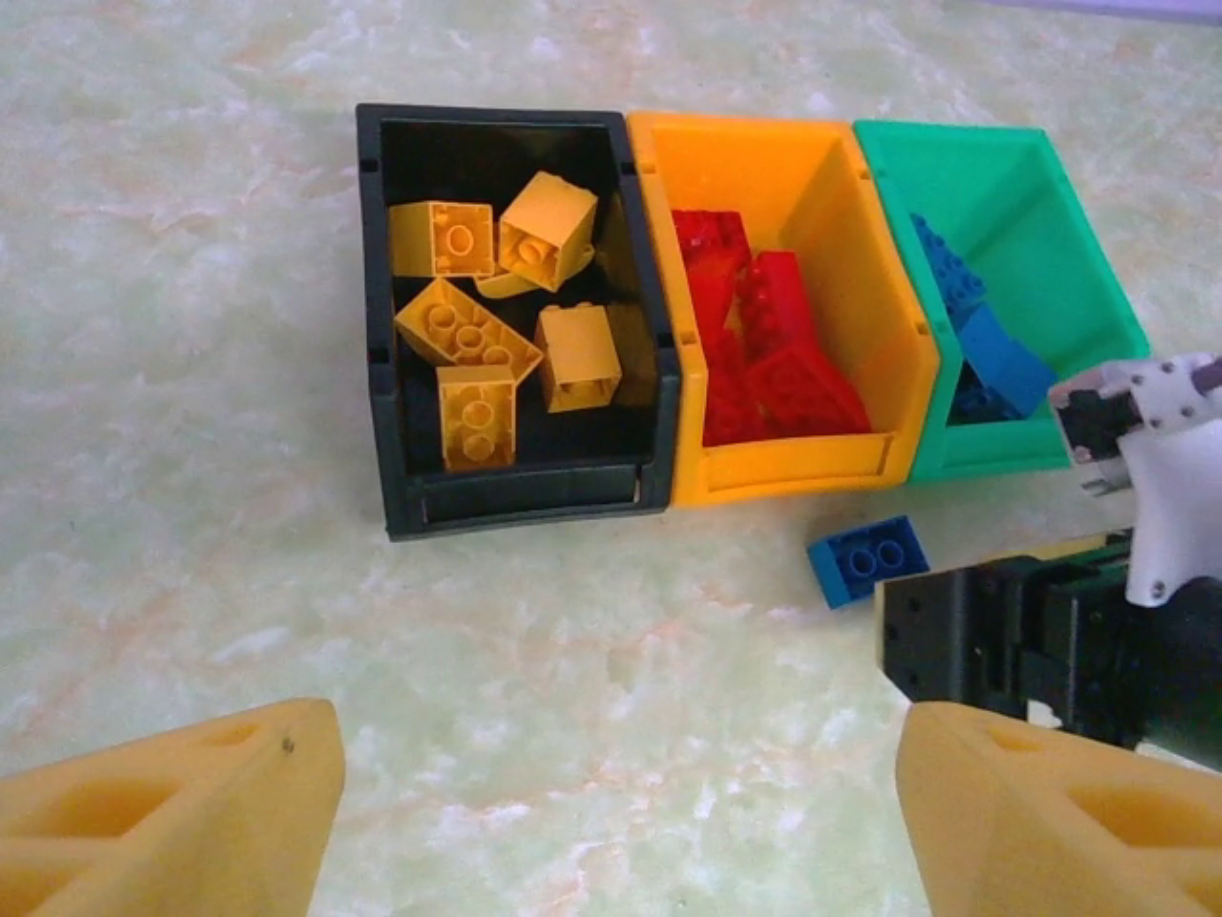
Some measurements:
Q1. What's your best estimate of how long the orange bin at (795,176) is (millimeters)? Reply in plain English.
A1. I'd say 182 mm.

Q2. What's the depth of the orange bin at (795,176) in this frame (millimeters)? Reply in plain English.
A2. Somewhere near 396 mm.

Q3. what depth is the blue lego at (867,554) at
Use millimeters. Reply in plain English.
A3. Roughly 354 mm from the viewpoint.

